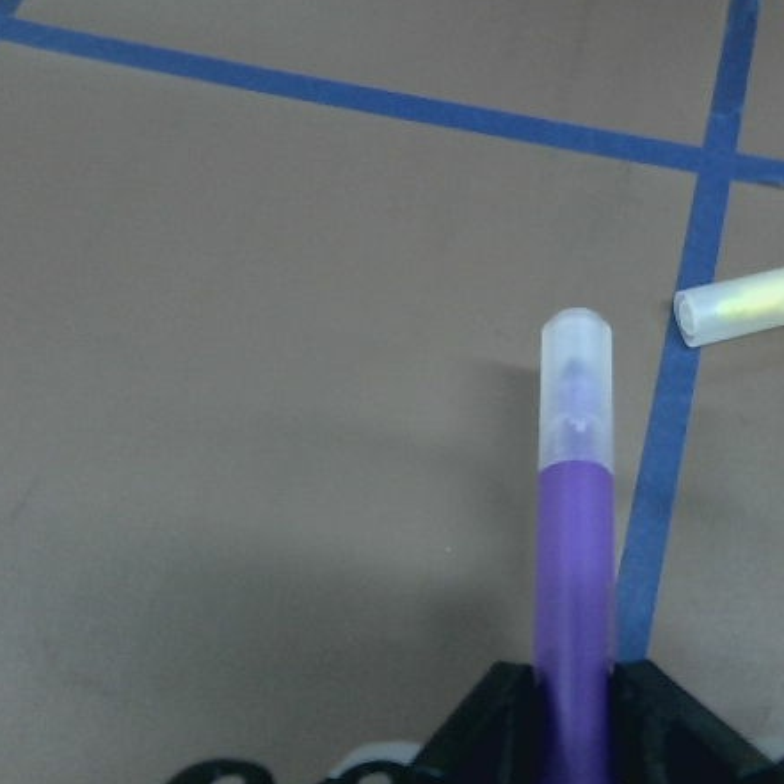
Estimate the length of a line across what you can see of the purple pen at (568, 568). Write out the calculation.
Physical size: about 1.5 cm
Edges: (536, 568), (614, 568)
Apparent size = 614 - 536 = 78 px
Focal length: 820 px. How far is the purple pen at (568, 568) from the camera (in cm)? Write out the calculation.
Distance from the camera = focal length * physical size / apparent size = 820 * 1.5 / 78 = 15.8 cm
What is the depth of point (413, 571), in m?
0.200
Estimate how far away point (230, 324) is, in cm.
22.7
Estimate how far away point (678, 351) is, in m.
0.223
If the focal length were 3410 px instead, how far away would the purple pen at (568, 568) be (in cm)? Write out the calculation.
Distance from the camera = focal length * physical size / apparent size = 3410 * 1.5 / 78 = 65.6 cm
